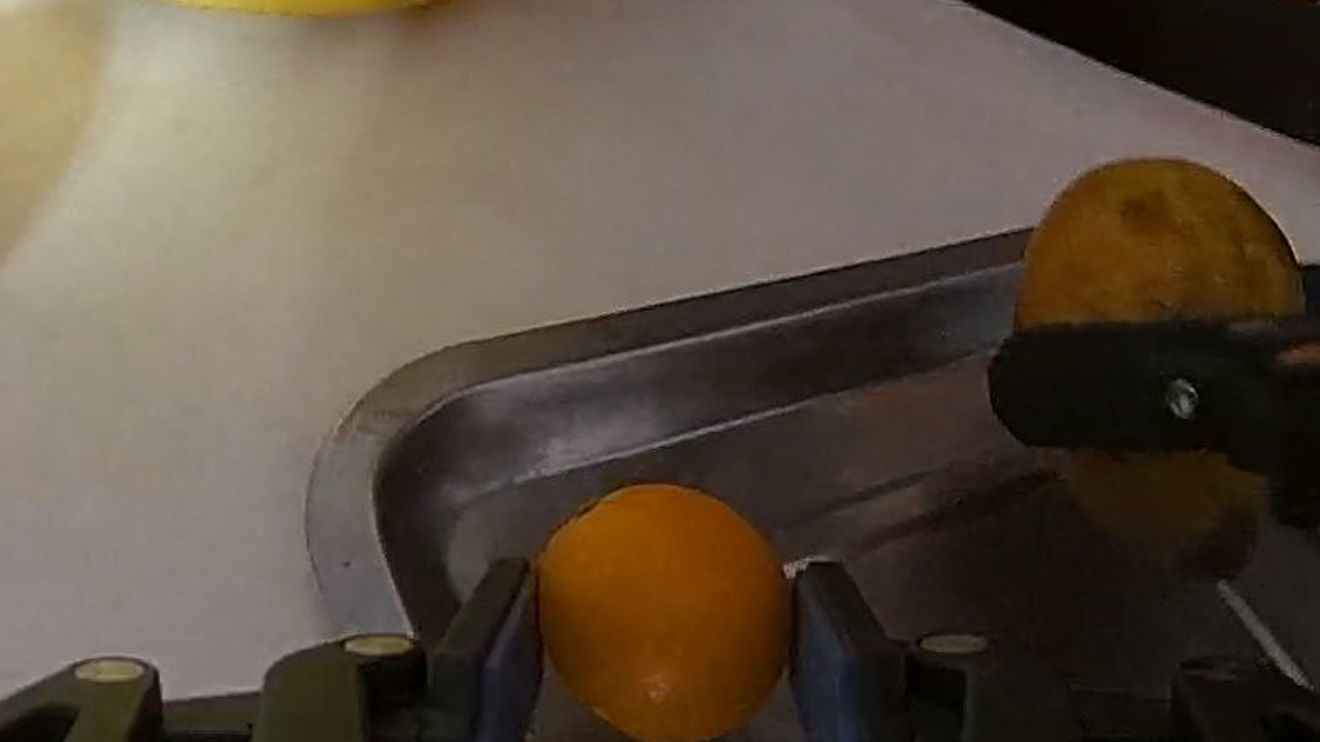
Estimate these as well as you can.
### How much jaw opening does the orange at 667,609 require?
1.3 inches

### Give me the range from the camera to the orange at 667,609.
5.5 inches

